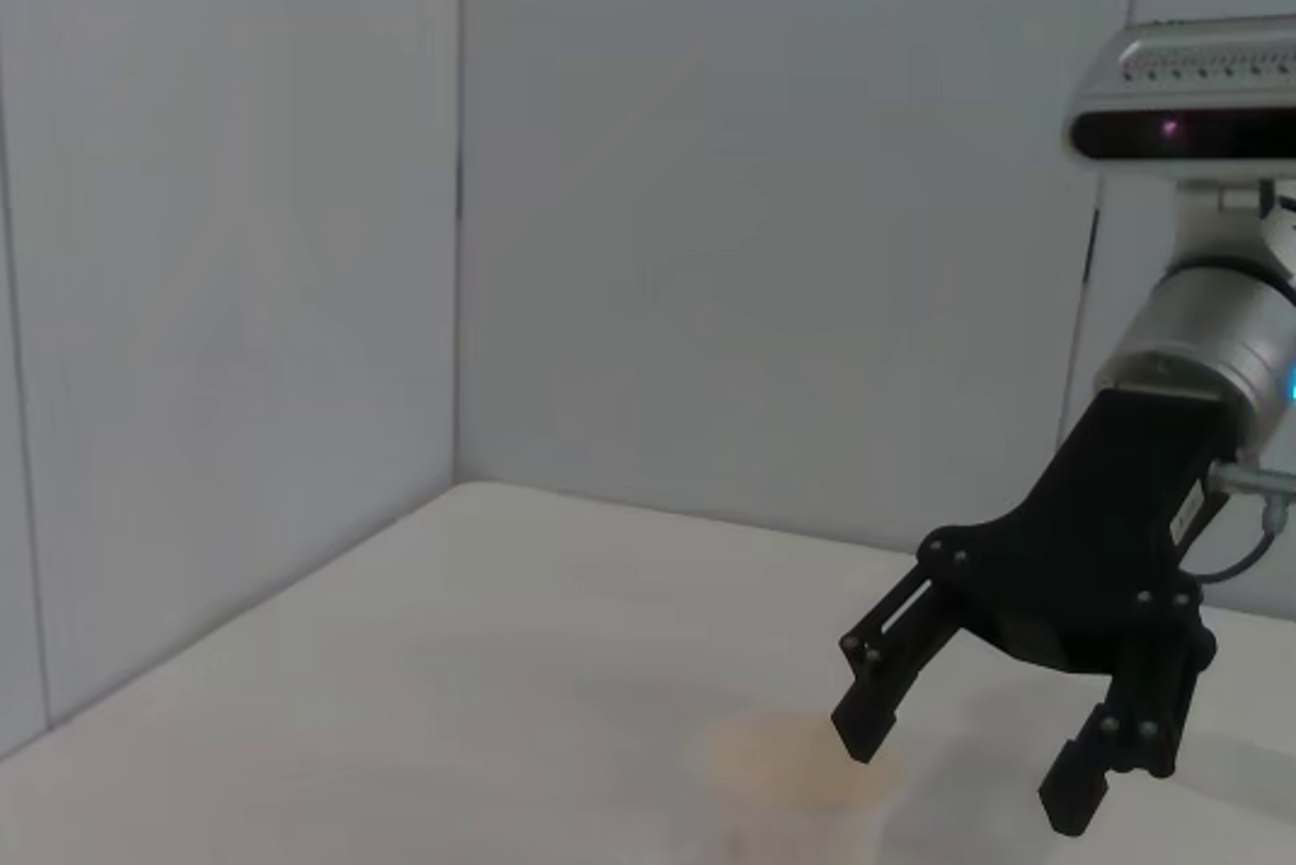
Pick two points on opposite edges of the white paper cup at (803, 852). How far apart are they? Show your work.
True size ≈ 6.1 cm
Edges: (701, 852), (878, 852)
Apparent size = 878 - 701 = 177 px
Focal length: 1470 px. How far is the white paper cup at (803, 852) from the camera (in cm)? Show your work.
Depth = focal length · true size / apparent size = 1470 · 6.1 / 177 = 50.7 cm
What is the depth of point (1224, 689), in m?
0.775
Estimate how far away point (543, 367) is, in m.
0.964
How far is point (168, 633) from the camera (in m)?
0.719
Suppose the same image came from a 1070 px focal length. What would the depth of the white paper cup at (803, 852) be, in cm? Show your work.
Depth = focal length · true size / apparent size = 1070 · 6.1 / 177 = 36.9 cm
